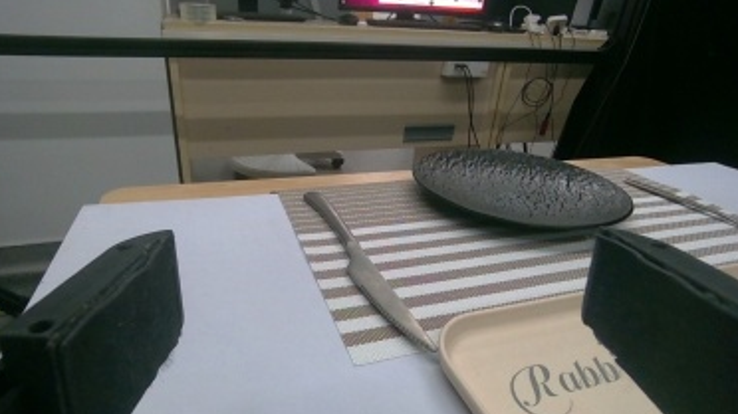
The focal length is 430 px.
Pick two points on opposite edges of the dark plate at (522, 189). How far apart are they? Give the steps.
Real size ≈ 20.0 cm
Opposite edges: (413, 169), (631, 209)
Size in the image = sqrt((631 - 413)^2 + (209 - 169)^2) = 222 px
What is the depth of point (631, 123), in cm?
130.3
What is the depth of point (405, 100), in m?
1.551
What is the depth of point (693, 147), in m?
1.130
